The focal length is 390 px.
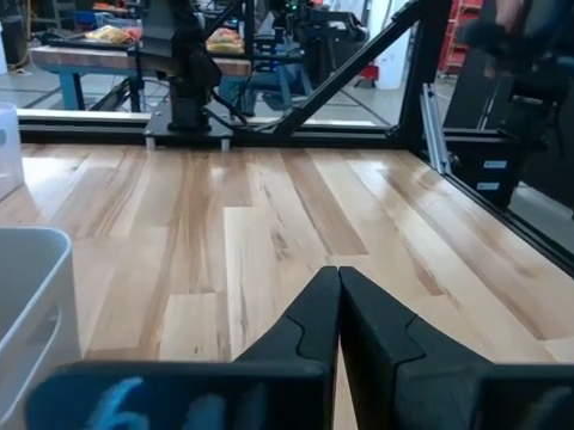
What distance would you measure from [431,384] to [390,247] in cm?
33.8

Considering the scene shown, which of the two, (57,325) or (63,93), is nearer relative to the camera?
(57,325)

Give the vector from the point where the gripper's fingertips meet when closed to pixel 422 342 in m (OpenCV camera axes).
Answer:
(0.007, 0.001, -0.046)

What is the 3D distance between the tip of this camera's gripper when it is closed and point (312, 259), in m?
0.242

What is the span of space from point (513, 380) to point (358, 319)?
4.5 cm

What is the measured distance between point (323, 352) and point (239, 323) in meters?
0.224

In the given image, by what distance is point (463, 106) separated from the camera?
11.412 feet

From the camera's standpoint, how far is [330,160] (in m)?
0.589

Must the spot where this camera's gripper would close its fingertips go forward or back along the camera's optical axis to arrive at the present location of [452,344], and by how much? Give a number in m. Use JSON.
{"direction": "back", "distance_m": 0.046}

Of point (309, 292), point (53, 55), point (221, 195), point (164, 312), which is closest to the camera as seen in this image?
point (309, 292)

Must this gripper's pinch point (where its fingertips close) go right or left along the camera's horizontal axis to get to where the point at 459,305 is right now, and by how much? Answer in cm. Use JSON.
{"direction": "right", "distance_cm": 12.4}

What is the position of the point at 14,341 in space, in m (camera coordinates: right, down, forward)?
(-0.103, 0.048, 0.150)

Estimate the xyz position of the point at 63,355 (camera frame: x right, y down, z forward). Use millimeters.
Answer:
(-114, 72, 203)

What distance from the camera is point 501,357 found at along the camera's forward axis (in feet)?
0.840

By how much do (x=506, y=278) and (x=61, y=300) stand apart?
1.125ft

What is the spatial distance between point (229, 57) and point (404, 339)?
171.7 centimetres

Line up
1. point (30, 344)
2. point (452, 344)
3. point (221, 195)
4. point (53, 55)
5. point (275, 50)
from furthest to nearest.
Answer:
1. point (275, 50)
2. point (53, 55)
3. point (221, 195)
4. point (30, 344)
5. point (452, 344)

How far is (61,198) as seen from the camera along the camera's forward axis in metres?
0.423

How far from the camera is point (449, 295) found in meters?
0.314

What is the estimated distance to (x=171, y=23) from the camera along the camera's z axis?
508 mm

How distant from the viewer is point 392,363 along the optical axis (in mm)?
60

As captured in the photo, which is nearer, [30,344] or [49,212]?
[30,344]

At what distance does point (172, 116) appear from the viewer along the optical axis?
59.0 centimetres

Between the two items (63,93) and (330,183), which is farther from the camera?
(63,93)

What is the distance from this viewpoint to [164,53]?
0.522 m

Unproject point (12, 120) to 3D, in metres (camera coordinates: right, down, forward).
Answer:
(-0.285, -0.099, 0.415)

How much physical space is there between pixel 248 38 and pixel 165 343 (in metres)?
1.842
